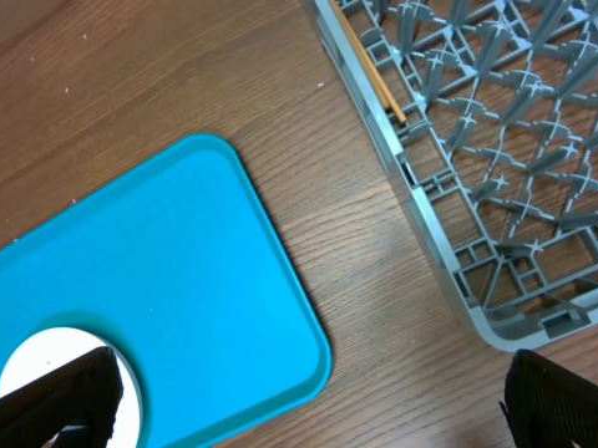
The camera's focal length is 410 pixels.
Would panning the wrist camera slightly left bring the grey dish rack at (557, 203) nearer the image centre?

no

Trimming one side off the image so that the grey dish rack at (557, 203) stays in, which side goes, the right or left?

left

